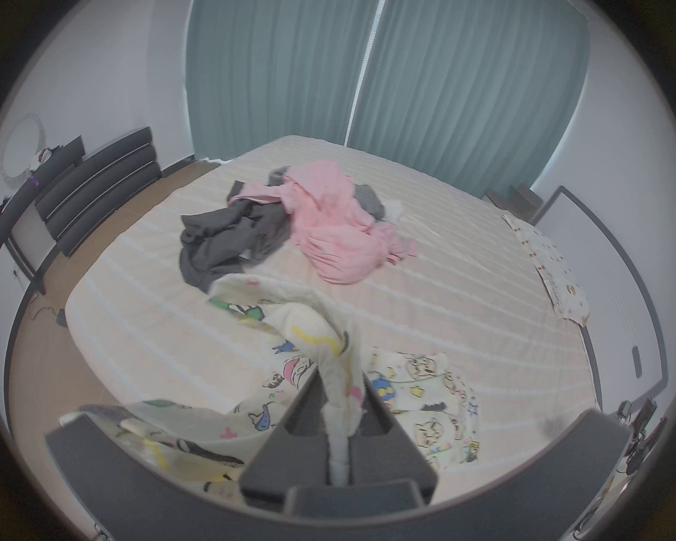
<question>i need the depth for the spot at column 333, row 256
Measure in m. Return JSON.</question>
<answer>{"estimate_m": 0.350}</answer>
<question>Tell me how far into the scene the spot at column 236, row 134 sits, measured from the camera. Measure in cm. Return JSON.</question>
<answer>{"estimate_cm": 135.3}</answer>
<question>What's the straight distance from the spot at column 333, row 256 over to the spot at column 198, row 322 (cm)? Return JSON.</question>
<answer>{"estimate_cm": 27.5}</answer>
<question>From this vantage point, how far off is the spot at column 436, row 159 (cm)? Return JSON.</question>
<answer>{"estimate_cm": 118.5}</answer>
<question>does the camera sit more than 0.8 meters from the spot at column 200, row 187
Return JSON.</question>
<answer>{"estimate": false}</answer>
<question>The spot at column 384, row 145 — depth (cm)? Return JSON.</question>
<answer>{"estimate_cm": 121.8}</answer>
